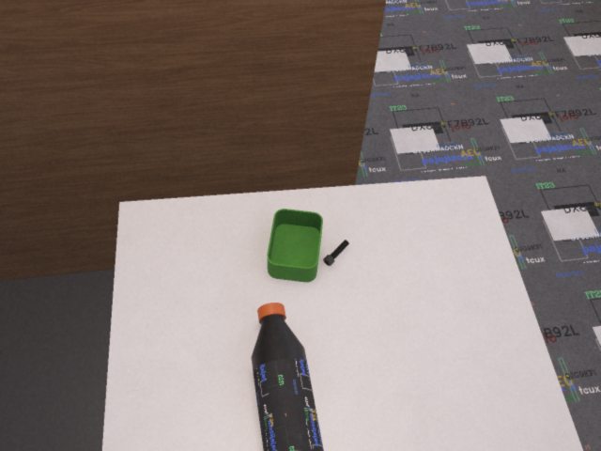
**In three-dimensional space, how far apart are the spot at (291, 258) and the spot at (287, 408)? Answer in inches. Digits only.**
8

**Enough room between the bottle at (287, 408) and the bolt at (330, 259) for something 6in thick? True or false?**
False

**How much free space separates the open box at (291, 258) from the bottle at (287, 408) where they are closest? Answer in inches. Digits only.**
2

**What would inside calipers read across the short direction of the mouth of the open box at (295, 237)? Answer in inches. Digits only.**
2

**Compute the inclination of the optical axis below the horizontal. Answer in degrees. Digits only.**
56

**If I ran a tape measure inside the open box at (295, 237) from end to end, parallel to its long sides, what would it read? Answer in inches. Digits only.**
3

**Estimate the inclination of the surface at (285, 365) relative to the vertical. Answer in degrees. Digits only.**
83

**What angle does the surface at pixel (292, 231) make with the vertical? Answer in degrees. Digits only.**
90

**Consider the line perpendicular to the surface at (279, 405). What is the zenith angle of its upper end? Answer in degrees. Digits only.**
17

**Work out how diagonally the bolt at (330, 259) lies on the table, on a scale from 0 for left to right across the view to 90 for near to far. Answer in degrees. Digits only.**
49

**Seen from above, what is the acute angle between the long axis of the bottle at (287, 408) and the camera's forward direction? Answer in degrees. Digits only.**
12

